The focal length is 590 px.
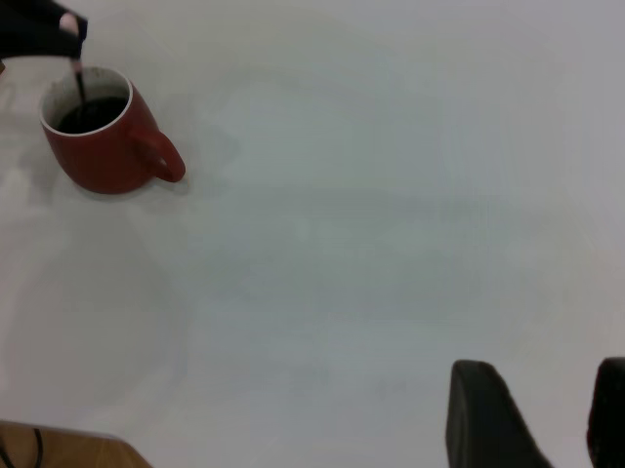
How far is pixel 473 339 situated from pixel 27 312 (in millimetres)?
383

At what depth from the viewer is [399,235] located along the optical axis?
55.2 centimetres

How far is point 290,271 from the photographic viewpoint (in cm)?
53.5

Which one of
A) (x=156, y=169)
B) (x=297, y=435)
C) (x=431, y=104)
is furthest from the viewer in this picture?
(x=431, y=104)

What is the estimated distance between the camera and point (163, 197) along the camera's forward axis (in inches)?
22.84

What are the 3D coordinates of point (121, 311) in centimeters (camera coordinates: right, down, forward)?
(-16.2, 6.3, 52.0)

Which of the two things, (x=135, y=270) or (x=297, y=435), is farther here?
(x=135, y=270)

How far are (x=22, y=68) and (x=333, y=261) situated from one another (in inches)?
16.69

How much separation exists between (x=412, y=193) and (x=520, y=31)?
266 mm

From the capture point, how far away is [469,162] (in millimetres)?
595

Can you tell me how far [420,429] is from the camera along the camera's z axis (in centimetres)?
46.4

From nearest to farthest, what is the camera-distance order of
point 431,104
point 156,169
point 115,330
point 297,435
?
1. point 297,435
2. point 115,330
3. point 156,169
4. point 431,104

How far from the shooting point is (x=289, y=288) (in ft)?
1.730

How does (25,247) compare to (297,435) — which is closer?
(297,435)

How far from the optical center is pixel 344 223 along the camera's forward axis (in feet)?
1.835

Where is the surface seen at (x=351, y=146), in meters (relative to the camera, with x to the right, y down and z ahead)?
(0.045, -0.095, 0.607)

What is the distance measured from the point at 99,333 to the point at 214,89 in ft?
0.961

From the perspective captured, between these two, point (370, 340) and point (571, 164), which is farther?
point (571, 164)

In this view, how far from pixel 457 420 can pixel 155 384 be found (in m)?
0.410

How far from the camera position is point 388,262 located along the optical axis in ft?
1.764

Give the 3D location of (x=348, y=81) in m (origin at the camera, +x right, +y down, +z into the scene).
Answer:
(0.045, -0.174, 0.654)

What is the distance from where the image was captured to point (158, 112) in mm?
633

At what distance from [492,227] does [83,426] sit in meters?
0.392
